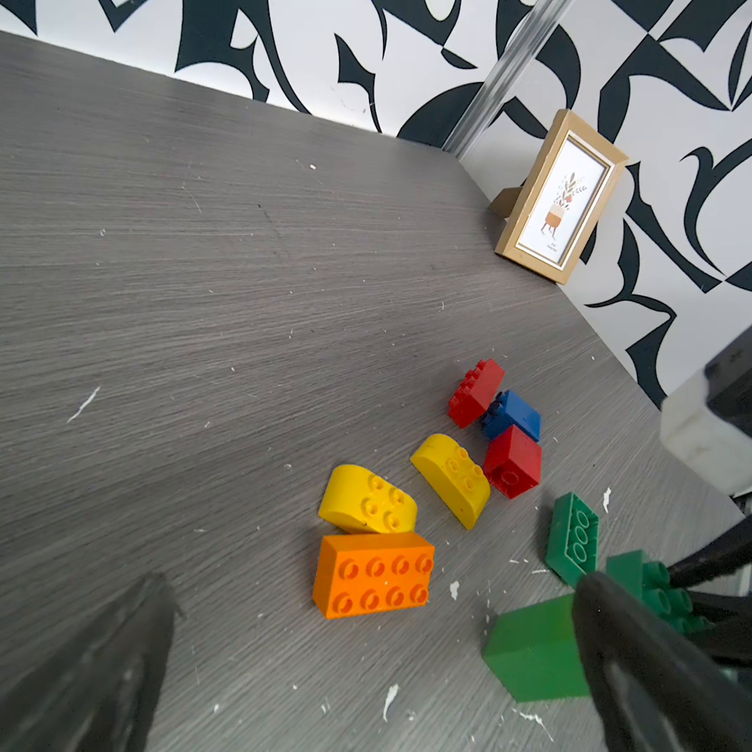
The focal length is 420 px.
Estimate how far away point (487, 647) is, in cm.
25.9
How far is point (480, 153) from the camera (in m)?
0.802
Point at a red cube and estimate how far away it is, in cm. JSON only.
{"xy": [516, 455], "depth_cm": 33.1}
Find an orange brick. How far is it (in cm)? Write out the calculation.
Location: (374, 570)
Opposite edges: (316, 577), (431, 572)
Size in the image = √((431 − 316)² + (577 − 572)²) = 115 px
Actual size ≈ 6.4 cm
Distance = focal length × actual size ÷ size in the image = 420 × 6.4 ÷ 115 = 23.4 cm
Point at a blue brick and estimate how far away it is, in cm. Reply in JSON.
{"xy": [507, 413], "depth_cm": 35.7}
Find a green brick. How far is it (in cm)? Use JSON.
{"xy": [570, 559], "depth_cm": 31.0}
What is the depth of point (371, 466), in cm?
29.2
